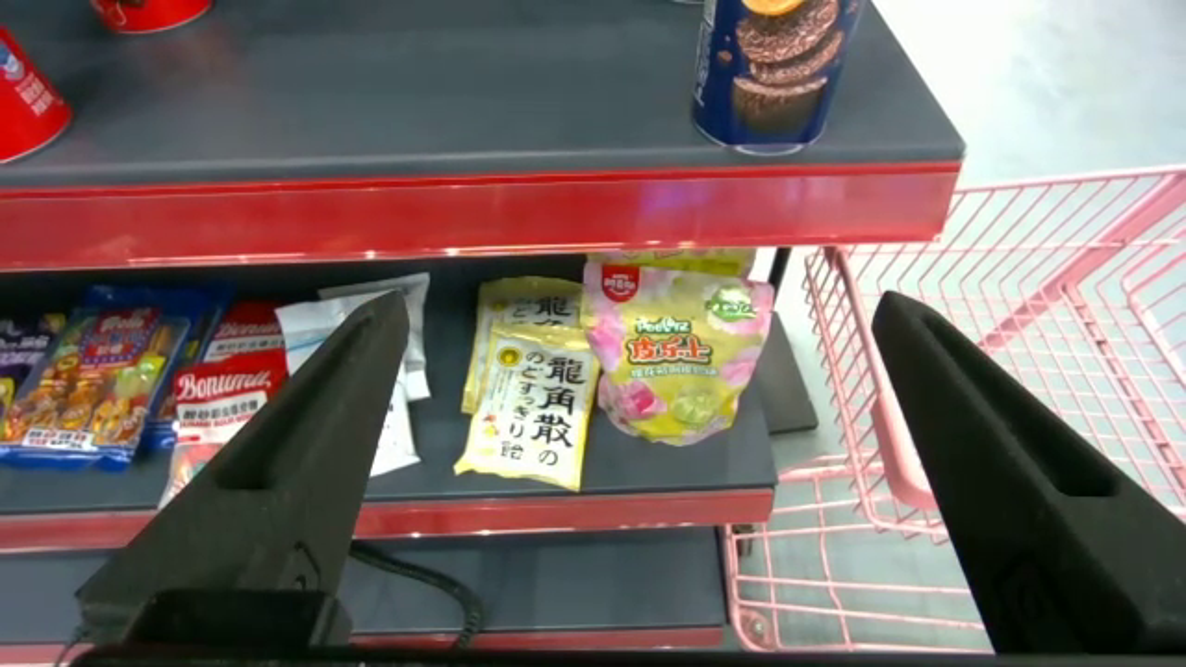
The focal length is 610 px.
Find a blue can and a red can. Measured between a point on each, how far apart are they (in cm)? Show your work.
Blue can: at (771, 39), depth ≈ 24.7 cm
Red can: at (34, 112), depth ≈ 30.1 cm
Gap across the image ≈ 34.9 cm
Depth gap = 30.1 − 24.7 = 5.4 cm
Total distance = √(gap across the image² + depth gap²) = √(34.9² + 5.4²) = 35.3 cm
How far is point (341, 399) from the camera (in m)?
0.095
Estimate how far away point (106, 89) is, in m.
0.343
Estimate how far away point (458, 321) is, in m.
0.749
